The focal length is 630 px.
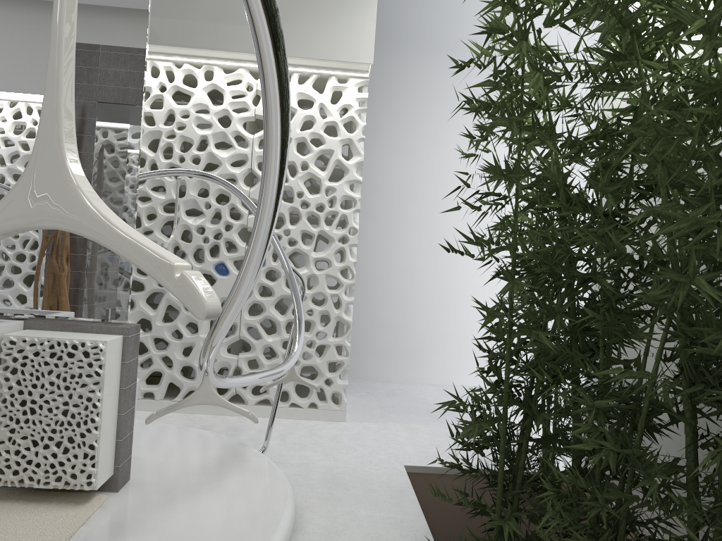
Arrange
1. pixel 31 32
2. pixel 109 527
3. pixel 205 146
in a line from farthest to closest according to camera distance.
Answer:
pixel 205 146, pixel 31 32, pixel 109 527

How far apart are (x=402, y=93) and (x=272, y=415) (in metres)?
4.96

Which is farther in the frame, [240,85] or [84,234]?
[240,85]

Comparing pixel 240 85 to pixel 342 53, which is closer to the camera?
pixel 342 53

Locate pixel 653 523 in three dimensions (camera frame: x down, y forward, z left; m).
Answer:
(1.03, 2.53, -1.18)

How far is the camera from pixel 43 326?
10.4ft

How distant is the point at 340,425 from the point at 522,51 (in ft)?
12.8

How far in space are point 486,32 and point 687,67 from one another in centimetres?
87

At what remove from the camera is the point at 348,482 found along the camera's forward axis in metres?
4.03

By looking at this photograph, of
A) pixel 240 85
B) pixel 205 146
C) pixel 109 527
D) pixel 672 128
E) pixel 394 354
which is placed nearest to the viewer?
pixel 672 128

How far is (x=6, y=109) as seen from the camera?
10.8ft

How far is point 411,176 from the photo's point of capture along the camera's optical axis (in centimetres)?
795

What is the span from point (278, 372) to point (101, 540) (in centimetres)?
118

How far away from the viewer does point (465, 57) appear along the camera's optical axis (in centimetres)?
799

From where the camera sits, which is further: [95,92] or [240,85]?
[240,85]

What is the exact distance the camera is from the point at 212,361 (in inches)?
93.0

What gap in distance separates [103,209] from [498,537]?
292 centimetres

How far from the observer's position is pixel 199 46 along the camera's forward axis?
16.9 ft

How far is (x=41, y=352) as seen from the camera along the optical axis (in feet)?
9.57

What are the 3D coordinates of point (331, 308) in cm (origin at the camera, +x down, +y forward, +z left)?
(35, 563, 27)

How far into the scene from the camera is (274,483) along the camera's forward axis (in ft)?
11.5

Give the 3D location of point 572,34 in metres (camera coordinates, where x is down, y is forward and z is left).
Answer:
(-3.04, 8.07, -2.73)

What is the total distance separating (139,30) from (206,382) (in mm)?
2039
